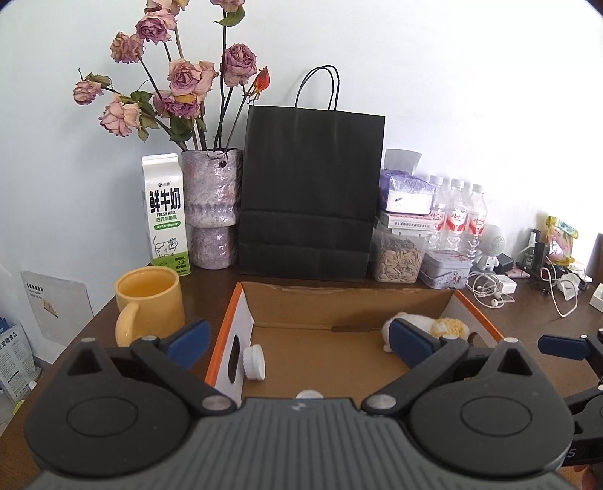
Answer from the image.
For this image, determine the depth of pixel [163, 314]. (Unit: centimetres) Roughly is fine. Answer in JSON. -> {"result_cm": 32}
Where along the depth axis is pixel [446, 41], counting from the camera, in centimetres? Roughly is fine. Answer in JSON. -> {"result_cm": 47}
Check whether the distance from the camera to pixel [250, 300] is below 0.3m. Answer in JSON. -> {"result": false}
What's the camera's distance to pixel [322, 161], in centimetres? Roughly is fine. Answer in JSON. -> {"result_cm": 49}
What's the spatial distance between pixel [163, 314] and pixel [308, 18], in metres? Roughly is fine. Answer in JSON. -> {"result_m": 0.64}
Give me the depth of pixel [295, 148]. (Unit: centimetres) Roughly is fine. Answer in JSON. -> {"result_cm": 48}
